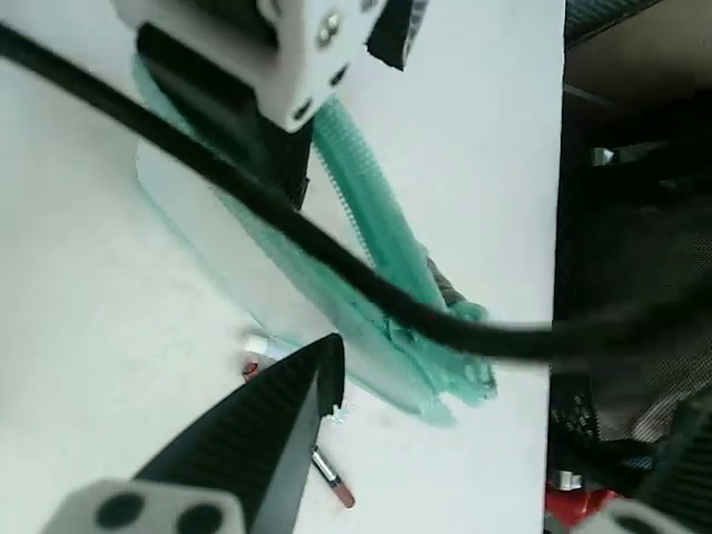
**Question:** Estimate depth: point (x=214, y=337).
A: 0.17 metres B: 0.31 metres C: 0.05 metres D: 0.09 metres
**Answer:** B

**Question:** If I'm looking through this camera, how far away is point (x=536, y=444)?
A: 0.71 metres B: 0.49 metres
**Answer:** B

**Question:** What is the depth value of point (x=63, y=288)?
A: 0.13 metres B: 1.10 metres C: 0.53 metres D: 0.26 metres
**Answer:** D

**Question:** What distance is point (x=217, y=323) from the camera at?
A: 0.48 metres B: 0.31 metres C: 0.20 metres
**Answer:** B

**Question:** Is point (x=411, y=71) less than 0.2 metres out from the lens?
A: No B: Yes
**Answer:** A

